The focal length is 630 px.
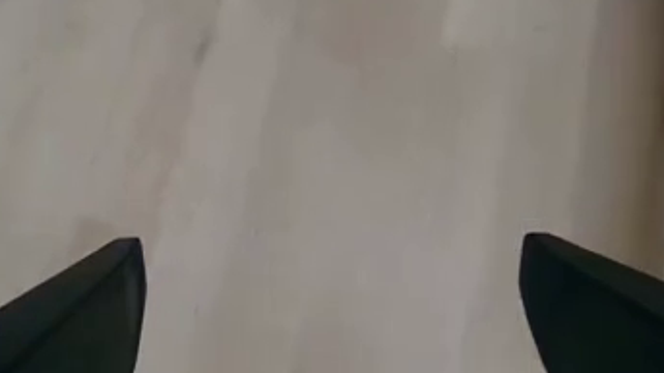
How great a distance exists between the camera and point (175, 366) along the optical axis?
0.345 metres

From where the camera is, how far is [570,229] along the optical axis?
1.285ft

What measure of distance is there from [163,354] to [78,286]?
0.281 metres

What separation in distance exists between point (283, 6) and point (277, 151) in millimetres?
98

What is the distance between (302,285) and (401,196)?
8.0 centimetres

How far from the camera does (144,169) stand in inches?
14.45

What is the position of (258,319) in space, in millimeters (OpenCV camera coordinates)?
(-42, 76, 356)

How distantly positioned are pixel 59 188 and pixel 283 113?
142 mm

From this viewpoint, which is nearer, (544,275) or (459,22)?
(544,275)

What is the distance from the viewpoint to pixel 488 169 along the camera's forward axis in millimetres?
394

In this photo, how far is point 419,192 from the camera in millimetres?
385

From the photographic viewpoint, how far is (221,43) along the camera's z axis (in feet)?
1.283

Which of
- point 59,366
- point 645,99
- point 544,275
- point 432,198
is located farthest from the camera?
point 645,99

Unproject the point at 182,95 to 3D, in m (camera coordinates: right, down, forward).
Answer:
(-0.093, -0.056, 0.380)

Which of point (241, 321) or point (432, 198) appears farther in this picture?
point (432, 198)

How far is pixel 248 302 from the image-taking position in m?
0.358

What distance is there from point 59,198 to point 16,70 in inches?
3.46

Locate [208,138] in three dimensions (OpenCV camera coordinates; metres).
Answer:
(-0.076, -0.030, 0.376)

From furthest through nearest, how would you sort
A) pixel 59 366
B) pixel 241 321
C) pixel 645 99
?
1. pixel 645 99
2. pixel 241 321
3. pixel 59 366

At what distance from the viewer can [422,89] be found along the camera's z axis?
0.400m

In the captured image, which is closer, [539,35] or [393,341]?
[393,341]

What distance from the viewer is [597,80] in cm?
41.6

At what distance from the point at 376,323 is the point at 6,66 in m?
0.274
